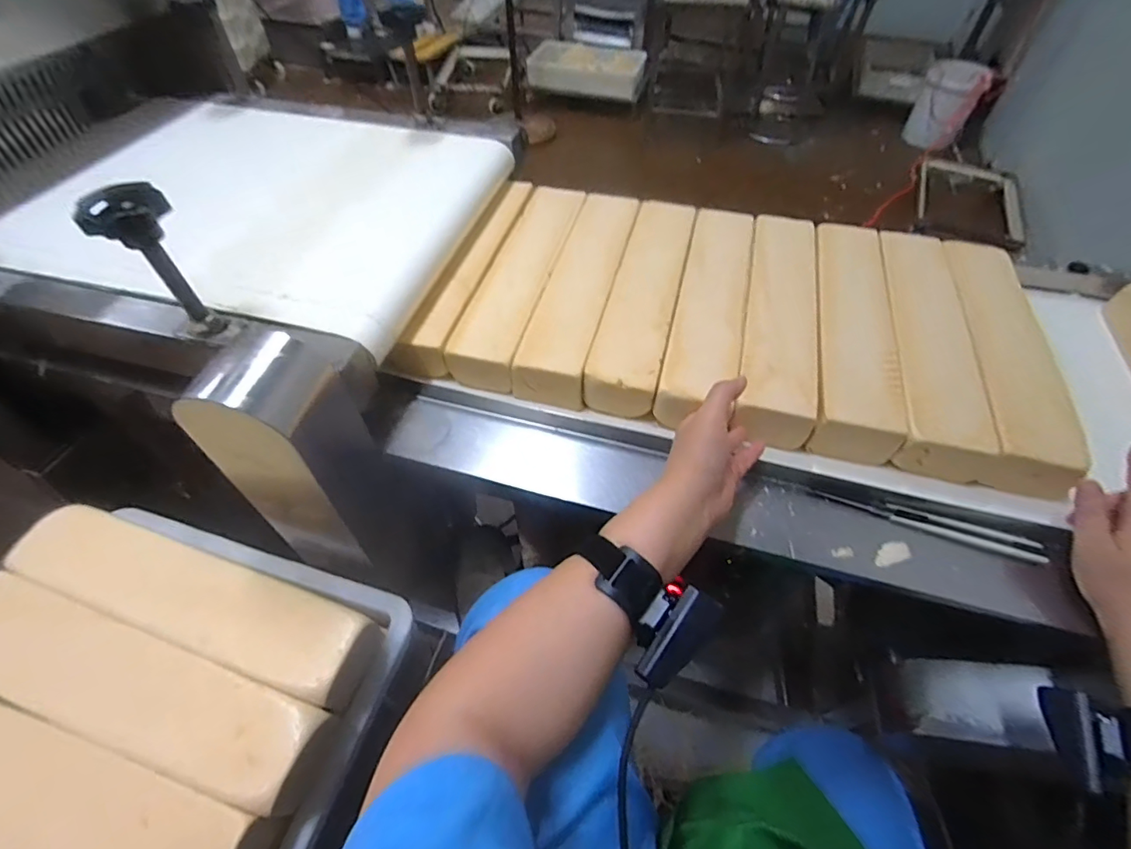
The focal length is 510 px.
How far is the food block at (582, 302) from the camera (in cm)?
64.7
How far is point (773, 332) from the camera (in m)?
0.572
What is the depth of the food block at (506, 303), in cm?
66.0
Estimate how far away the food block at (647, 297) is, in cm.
63.4
